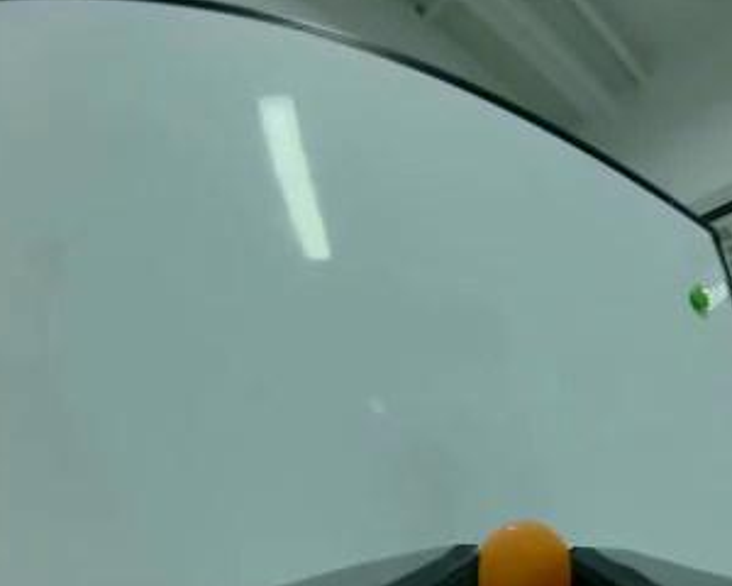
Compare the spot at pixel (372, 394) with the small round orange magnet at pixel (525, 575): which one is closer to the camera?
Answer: the small round orange magnet at pixel (525, 575)
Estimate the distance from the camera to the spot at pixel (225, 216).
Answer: 8.7 inches
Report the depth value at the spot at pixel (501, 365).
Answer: 7.9 inches
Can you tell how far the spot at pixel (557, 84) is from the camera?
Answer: 64.8 inches
